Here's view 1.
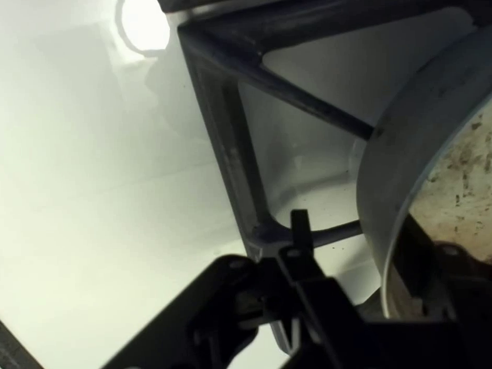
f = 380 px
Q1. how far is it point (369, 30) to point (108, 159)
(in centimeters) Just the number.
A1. 13.7

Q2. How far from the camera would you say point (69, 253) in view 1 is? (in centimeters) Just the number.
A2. 21.6

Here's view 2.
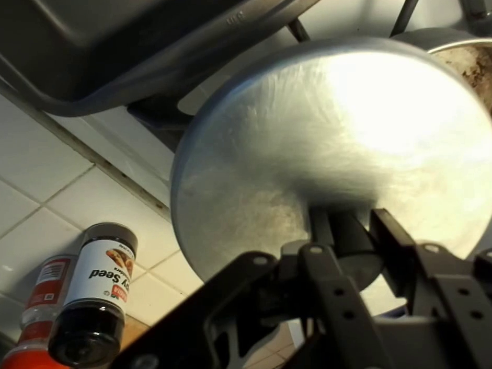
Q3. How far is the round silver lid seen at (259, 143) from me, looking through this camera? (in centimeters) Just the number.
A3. 14.9

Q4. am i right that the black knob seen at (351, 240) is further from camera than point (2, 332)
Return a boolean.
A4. false

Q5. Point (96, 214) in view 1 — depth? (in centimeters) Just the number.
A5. 20.6

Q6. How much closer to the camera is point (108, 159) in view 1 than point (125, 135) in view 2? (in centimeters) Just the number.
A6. 11.0

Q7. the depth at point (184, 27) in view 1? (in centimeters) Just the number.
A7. 16.5

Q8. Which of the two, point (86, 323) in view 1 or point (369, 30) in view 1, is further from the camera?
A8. point (86, 323) in view 1

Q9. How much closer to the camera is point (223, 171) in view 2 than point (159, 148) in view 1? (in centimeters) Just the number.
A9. 3.7

